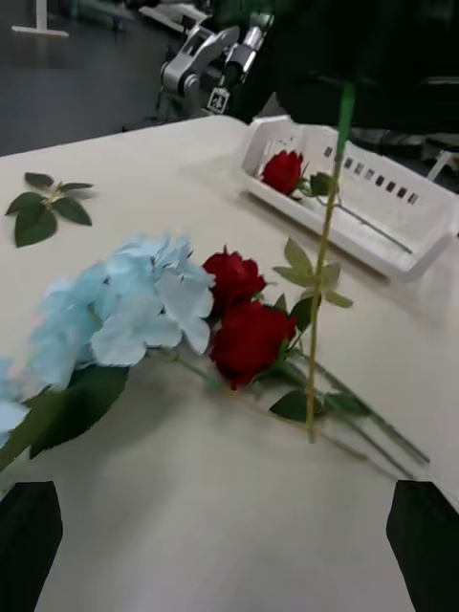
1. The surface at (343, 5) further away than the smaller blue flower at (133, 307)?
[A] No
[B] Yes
[A] No
